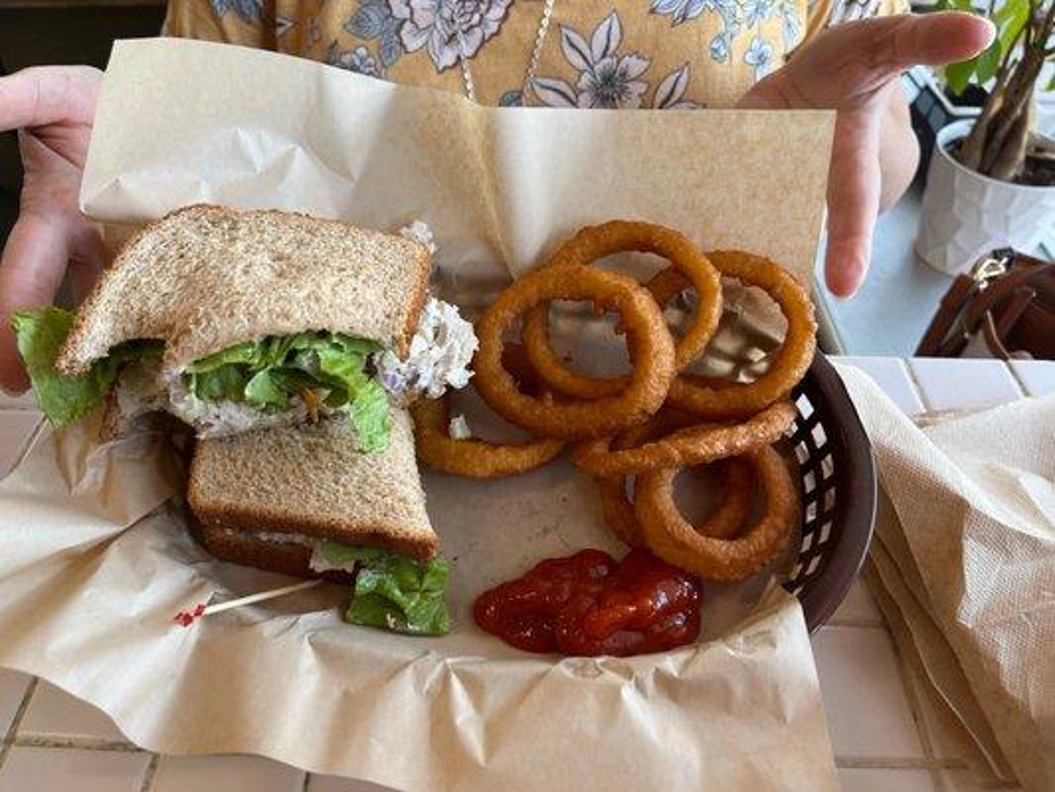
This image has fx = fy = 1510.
How far is the green lettuce at <299, 375> from where the picture was taken? Give it in centimetres.
49.5 centimeters
Can you estimate how wide the pile of onion rings at <642, 398> actually is? Give it in centimetres.
12.5 centimeters
What is the longest dimension of the sandwich half at <252, 329>? Give it in centimetres.
14.8 centimeters
